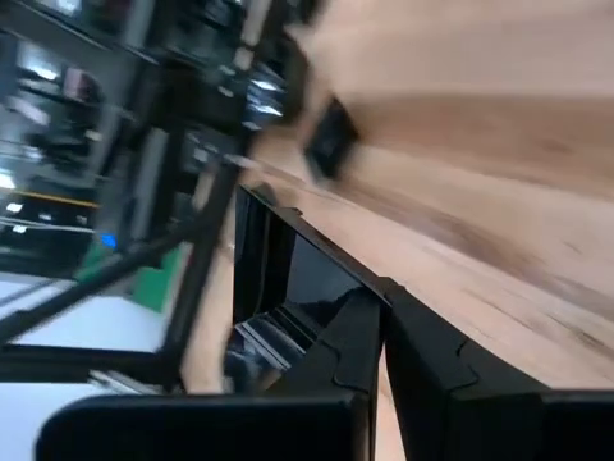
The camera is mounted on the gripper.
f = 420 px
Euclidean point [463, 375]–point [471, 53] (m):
0.238
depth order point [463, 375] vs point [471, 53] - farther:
point [471, 53]
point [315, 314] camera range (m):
0.128
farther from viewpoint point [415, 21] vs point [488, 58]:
point [415, 21]
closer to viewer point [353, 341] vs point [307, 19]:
point [353, 341]
